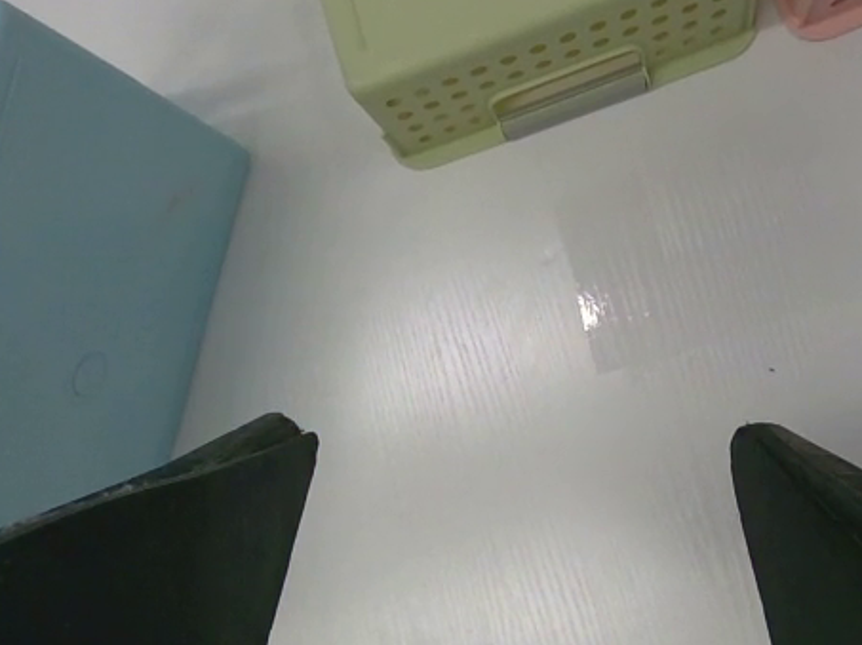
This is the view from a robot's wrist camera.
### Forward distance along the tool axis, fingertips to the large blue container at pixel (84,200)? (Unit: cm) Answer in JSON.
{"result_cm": 16.2}

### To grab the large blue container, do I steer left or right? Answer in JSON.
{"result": "left"}

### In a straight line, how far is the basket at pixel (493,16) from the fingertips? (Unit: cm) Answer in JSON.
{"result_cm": 24.1}

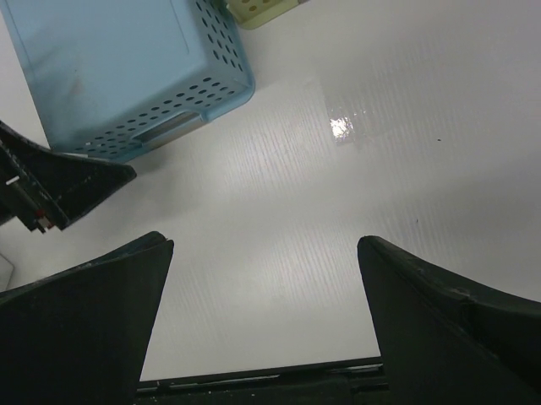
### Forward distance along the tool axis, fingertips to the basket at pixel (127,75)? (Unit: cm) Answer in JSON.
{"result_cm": 18.5}

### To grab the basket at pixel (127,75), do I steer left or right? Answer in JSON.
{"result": "left"}

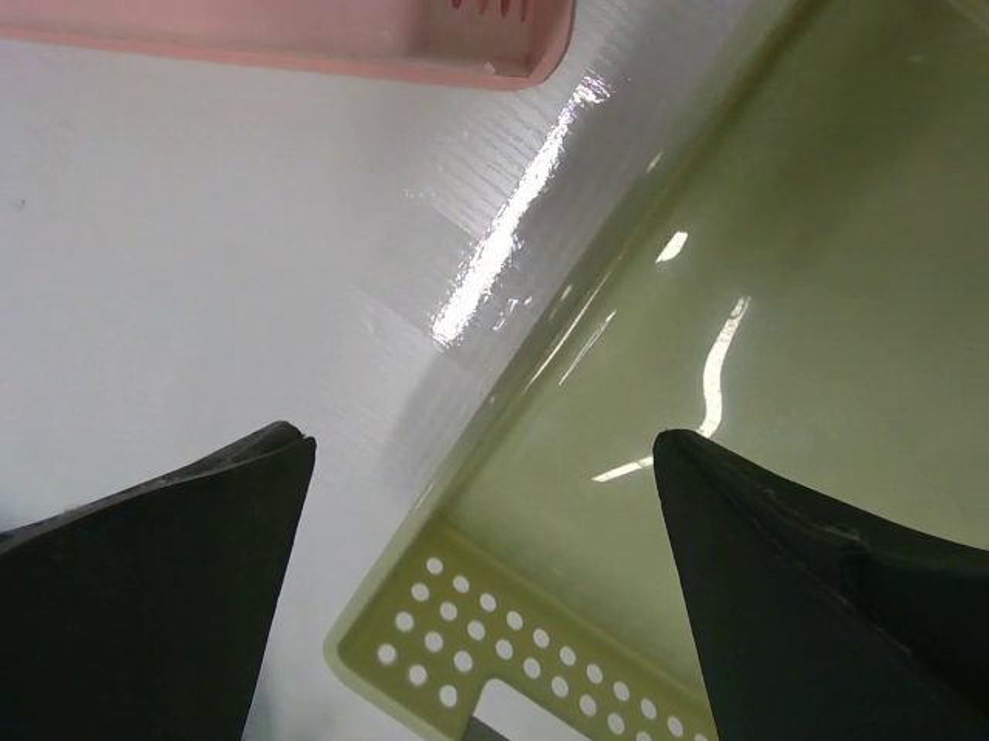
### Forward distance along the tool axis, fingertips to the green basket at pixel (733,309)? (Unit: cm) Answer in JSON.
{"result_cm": 6.8}

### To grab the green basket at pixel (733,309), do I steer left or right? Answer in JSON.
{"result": "right"}

